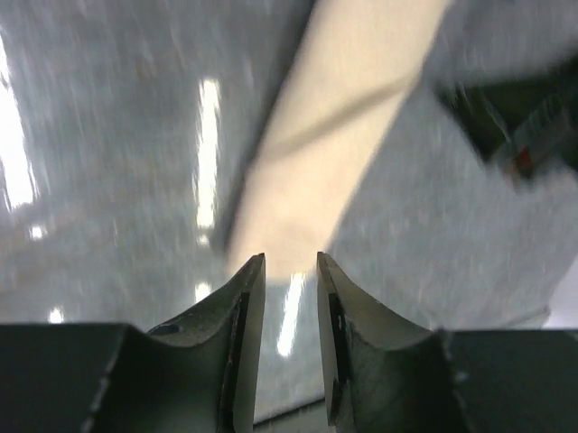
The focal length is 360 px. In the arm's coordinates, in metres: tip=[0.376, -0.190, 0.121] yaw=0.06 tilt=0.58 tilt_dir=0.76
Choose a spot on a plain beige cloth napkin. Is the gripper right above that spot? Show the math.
Plain beige cloth napkin: pixel (364, 49)
Where the gripper would land: (217, 174)
Error right in the picture ≈ 0.085 m
Error up in the picture ≈ 0.074 m
Picture right, in the arm's axes = (cos(yaw), sin(yaw)) = (cos(0.06), sin(0.06)) = (0.998, 0.060)
Picture up, in the arm's axes = (-sin(yaw), cos(yaw)) = (-0.060, 0.998)
Move = error right * picture right + error up * picture up = 0.085 * (0.998, 0.060) + 0.074 * (-0.060, 0.998) = (0.080, 0.079) m
Target = tip + move = (0.376, -0.190) + (0.080, 0.079) = (0.456, -0.111) m
Distance to move = sqrt(0.080^2 + 0.079^2) = 0.112 m
Lined up (within 0.02 m)? 0.112 >= 0.02, so no
